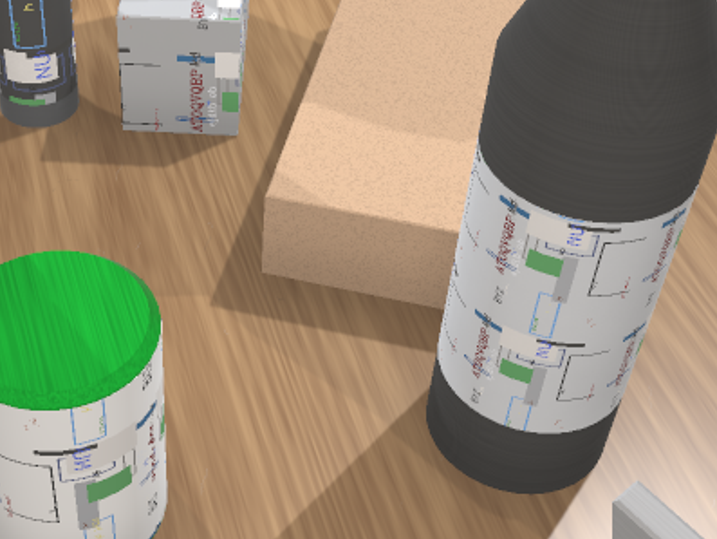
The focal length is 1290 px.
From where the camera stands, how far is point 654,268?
45.8 cm

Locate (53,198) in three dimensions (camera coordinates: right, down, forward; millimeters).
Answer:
(-153, -36, 638)

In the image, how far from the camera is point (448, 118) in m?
0.63

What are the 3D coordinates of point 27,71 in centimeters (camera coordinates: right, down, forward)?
(-17.0, -10.2, 65.0)

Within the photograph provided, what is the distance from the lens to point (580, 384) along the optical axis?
489 mm

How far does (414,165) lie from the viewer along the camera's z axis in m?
0.60

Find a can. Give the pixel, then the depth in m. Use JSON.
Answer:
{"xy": [62, 409], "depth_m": 0.412}

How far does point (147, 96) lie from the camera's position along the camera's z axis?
664mm

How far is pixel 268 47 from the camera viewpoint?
2.440 ft

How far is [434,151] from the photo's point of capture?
0.61 m

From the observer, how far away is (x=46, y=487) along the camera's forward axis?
1.443 ft
